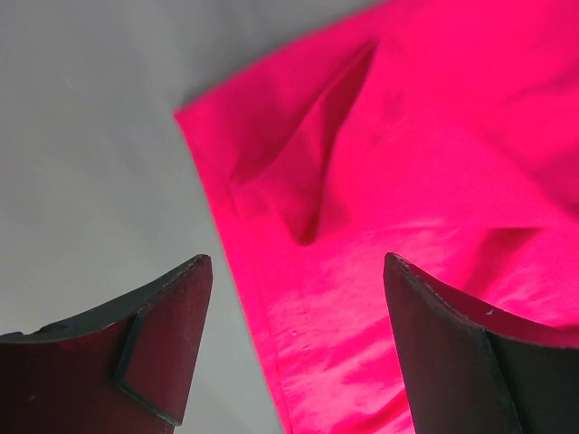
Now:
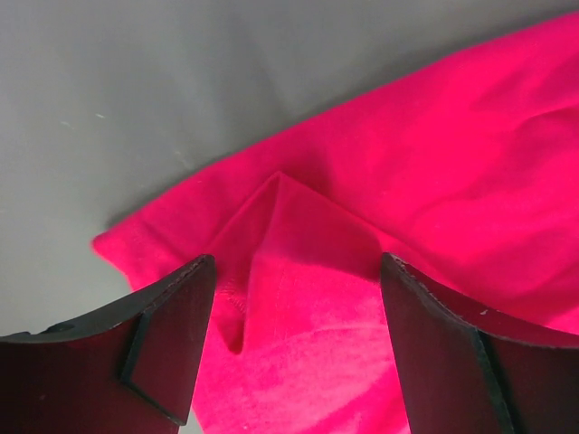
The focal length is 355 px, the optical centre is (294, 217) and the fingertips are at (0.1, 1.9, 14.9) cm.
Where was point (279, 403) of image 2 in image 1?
[330, 310]
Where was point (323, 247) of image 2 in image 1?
[405, 136]
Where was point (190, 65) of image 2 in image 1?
out of view
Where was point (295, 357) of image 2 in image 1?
[353, 261]
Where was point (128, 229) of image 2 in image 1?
[203, 108]
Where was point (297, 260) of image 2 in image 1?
[379, 148]
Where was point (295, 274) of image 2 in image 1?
[372, 168]
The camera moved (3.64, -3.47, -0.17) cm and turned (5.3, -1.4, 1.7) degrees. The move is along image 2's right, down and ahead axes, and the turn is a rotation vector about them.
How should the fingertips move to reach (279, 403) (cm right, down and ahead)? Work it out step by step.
In image 1: (330, 310)
Lens distortion: small
With the camera's turn undone = (330, 310) rotated by (-5.3, 1.4, -1.7) degrees = (343, 345)
Shift in x = 343 − 279 = 64 px
Pixels from centre = 343 − 294 = 49 px
Depth = (focal length × move right − pixels from centre × move ahead) / shift = (355 × 3.64 − 49 × (-0.17)) / 64 = (1292.2 − (-8.33)) / 64 = 1300.53 / 64 = 20.3 cm
Right of the camera ≈ -0.9 cm
Down from the camera ≈ 10.8 cm
From the fingertips = (right, down, depth) − fingertips = (-0.9, 10.8, 20.3) − (0.1, 1.9, 14.9) = (-1.0, 8.9, 5.4) cm
Between the fingers? no
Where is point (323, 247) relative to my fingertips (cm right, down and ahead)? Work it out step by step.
In image 1: (405, 136)
Lens distortion: small
With the camera's turn undone = (405, 136) rotated by (-5.3, 1.4, -1.7) degrees = (411, 166)
Shift in x = 411 − 323 = 88 px
Pixels from centre = 411 − 294 = 117 px
Depth = (focal length × move right − pixels from centre × move ahead) / shift = (355 × 3.64 − 117 × (-0.17)) / 88 = (1292.2 − (-19.89)) / 88 = 1312.09 / 88 = 14.9 cm
Right of the camera = (x − centre x) × depth / focal length = (323 − 294) × 14.9 / 355 = 1.2 cm
Down from the camera = (y − centre y) × depth / focal length = (247 − 217) × 14.9 / 355 = 1.3 cm
From the fingertips = (right, down, depth) − fingertips = (1.2, 1.3, 14.9) − (0.1, 1.9, 14.9) = (1.1, -0.6, 0.0) cm
Between the fingers? maybe
